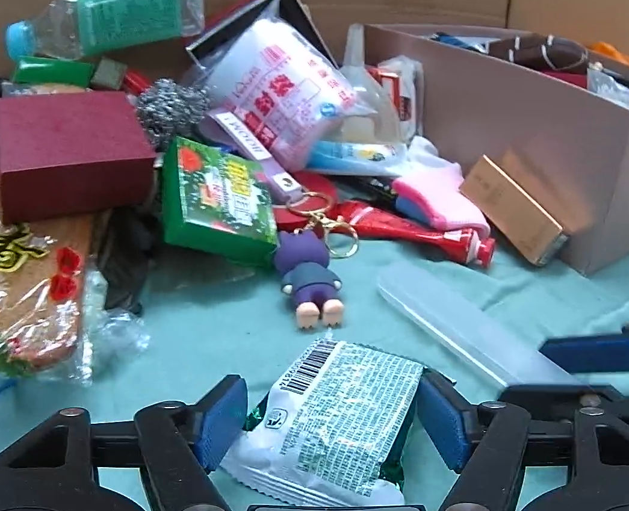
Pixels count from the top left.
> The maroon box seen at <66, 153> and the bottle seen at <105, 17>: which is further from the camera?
the bottle
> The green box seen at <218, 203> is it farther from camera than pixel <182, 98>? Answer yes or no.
no
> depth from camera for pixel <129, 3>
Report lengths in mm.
270mm
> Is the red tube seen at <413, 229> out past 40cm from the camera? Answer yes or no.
no
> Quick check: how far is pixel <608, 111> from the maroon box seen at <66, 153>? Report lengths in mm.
292mm
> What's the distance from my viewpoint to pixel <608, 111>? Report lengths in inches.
8.4in
